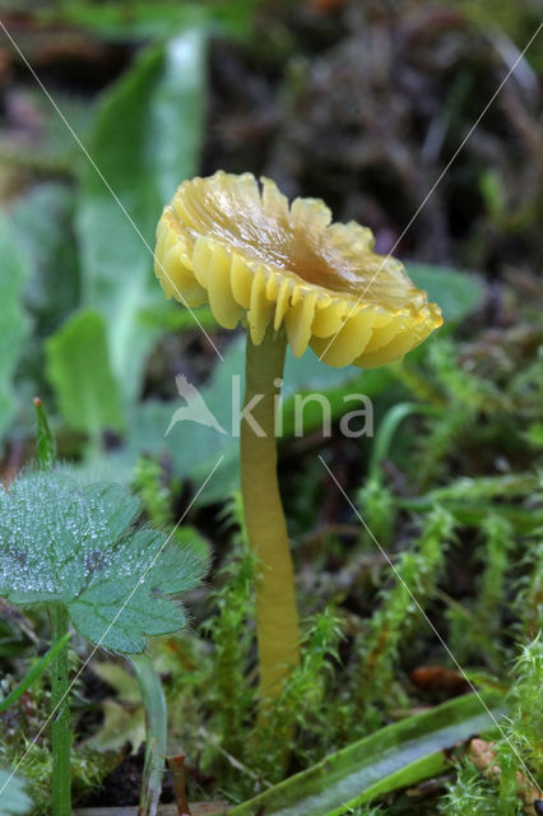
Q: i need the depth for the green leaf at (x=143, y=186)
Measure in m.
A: About 0.208 m from the camera.
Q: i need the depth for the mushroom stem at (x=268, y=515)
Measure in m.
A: About 0.126 m from the camera.
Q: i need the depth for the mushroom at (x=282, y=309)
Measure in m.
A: About 0.112 m from the camera.
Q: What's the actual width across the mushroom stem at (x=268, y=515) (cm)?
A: Just about 0.4 cm.
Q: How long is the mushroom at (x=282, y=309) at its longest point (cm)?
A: It comes to about 4.9 cm.
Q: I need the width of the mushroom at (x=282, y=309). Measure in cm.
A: It measures about 2.6 cm.
